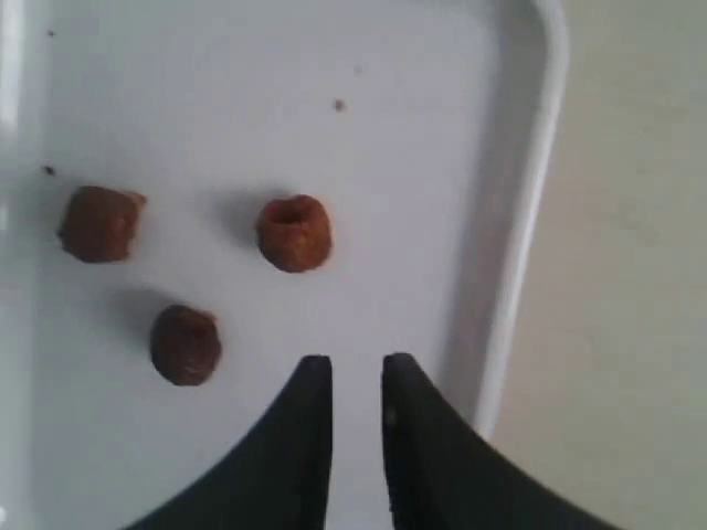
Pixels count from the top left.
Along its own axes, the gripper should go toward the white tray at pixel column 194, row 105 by 2.2 inches left and 2.0 inches up.
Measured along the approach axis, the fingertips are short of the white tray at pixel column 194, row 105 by 3.8 inches.
